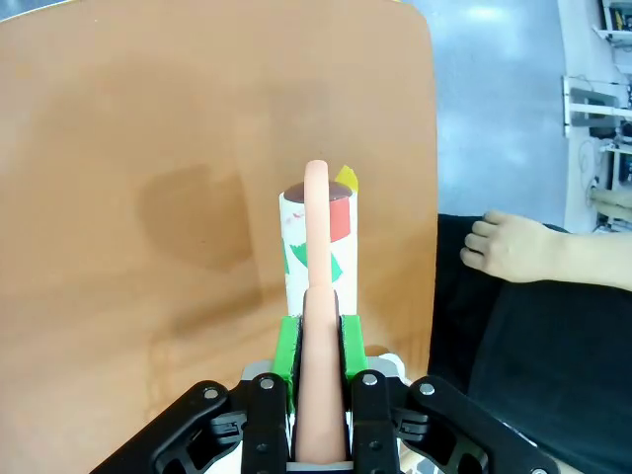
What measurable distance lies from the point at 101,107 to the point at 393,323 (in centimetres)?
35.2

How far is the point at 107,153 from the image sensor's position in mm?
202

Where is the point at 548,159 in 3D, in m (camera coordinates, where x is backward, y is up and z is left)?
(-1.979, 0.551, -1.544)

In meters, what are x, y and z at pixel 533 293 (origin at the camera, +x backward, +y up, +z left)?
(-0.419, -0.069, -0.295)

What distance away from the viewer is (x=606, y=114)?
189.7 cm

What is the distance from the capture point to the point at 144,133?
21.2 centimetres

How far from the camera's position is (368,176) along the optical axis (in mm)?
319

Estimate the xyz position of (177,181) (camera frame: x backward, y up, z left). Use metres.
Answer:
(-0.233, 0.043, 0.095)

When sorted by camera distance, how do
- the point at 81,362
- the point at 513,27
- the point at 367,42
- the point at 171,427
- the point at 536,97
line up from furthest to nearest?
the point at 536,97
the point at 513,27
the point at 367,42
the point at 81,362
the point at 171,427

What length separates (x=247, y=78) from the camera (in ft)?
0.783

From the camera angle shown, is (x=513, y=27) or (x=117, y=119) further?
(x=513, y=27)

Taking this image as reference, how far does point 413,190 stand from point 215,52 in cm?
22.9

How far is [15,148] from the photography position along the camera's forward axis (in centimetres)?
16.5

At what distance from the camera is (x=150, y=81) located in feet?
0.669

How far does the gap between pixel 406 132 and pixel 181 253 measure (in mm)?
233

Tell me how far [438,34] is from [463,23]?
20.9 centimetres

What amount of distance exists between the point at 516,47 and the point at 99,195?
2122 millimetres

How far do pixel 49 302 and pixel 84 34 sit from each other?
18.4 centimetres

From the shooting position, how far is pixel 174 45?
20.5 centimetres

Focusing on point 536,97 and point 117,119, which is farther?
point 536,97

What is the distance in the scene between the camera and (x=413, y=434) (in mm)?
98

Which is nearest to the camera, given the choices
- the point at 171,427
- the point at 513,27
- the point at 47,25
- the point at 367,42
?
the point at 171,427

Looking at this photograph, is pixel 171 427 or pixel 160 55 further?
pixel 160 55
